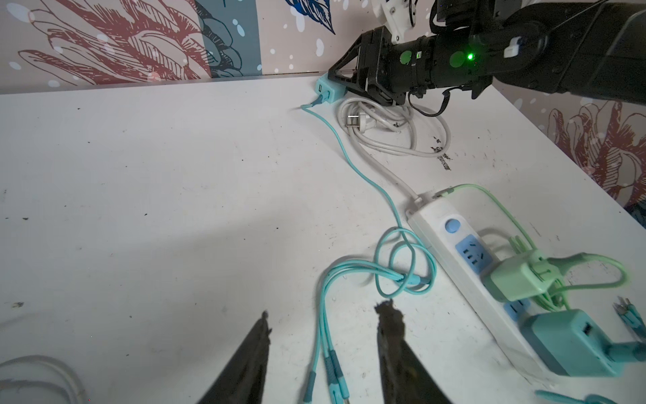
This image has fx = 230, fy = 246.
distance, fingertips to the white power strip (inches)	8.7
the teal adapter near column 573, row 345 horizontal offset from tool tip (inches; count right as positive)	8.2
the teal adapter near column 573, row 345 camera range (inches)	7.3
